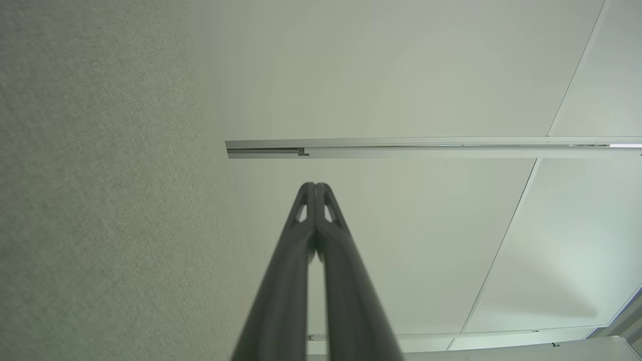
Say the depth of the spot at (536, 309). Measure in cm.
Approximately 104.5cm.
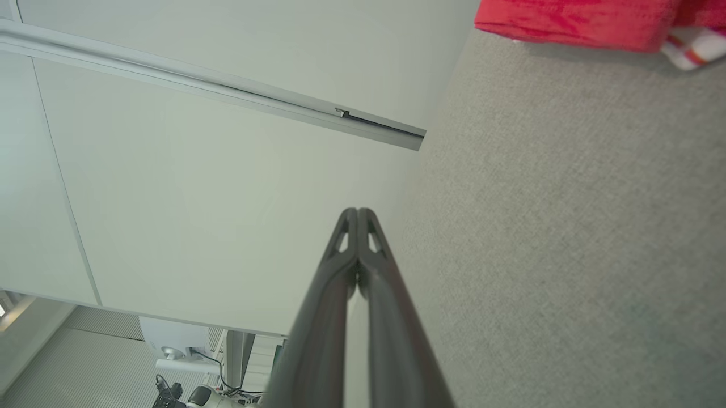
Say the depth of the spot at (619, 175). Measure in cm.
Approximately 13.9cm.
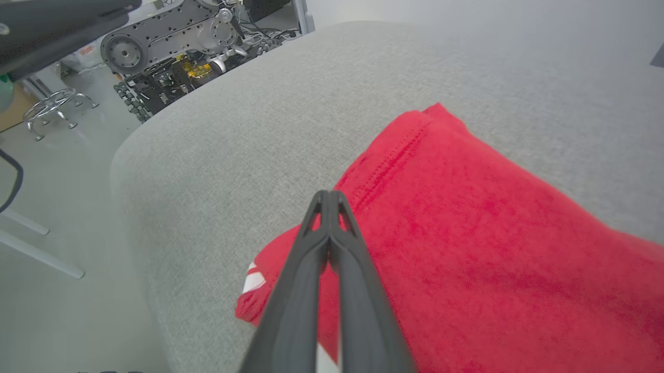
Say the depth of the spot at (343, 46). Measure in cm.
Approximately 36.7cm.
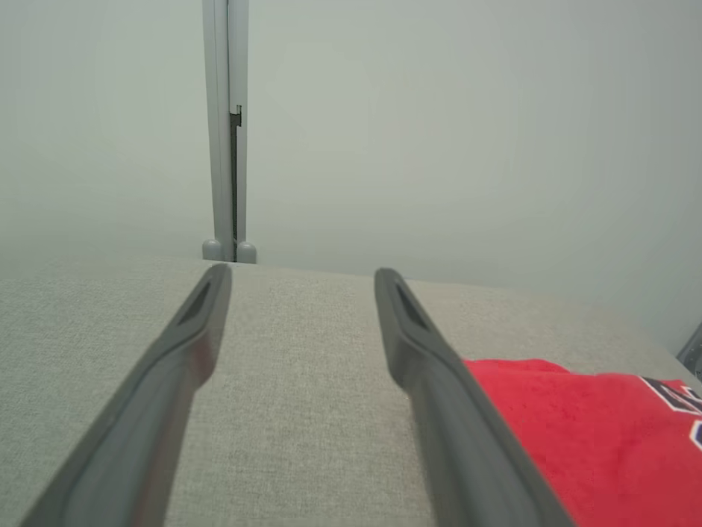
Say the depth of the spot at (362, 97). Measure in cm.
Approximately 58.9cm.
